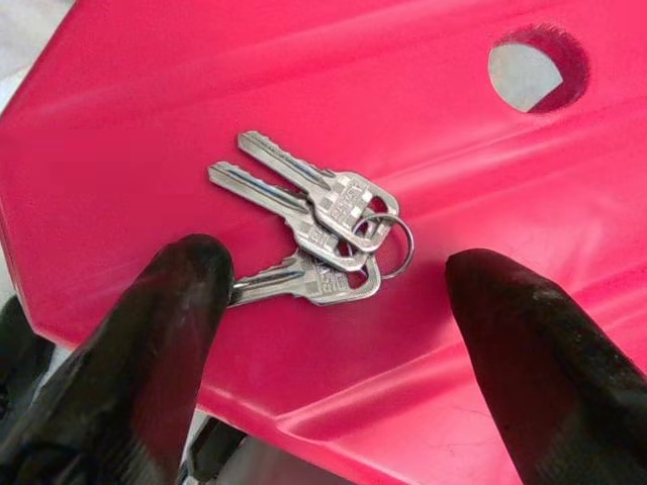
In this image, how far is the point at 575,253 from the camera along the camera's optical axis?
0.112 metres

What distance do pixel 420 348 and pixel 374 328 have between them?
13 mm

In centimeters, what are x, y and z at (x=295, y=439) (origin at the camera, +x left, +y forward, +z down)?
(0.6, 9.5, 4.8)

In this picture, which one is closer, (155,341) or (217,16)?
(155,341)

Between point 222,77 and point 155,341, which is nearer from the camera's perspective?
point 155,341

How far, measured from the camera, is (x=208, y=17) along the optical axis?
0.113m

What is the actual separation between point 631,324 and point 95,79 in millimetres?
159

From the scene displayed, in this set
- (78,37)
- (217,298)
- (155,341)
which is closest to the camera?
(155,341)

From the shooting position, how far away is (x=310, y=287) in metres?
0.101

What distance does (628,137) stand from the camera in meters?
0.119

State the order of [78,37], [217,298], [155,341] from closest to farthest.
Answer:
[155,341] → [217,298] → [78,37]

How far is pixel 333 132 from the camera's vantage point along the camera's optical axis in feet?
0.366

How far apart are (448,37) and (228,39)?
0.063 meters

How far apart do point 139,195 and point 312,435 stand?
7.4 cm

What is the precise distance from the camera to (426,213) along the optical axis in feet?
0.362

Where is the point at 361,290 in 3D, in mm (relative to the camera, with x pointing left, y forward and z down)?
(-10, 101, 14)

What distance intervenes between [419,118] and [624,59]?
0.068 m

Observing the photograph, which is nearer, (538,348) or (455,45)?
(538,348)

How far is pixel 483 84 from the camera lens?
0.118m

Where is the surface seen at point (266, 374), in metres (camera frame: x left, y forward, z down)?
(0.013, 0.098, 0.034)

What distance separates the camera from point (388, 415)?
99 millimetres

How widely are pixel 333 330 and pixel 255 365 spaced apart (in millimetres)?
21

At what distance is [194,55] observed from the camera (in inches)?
4.39
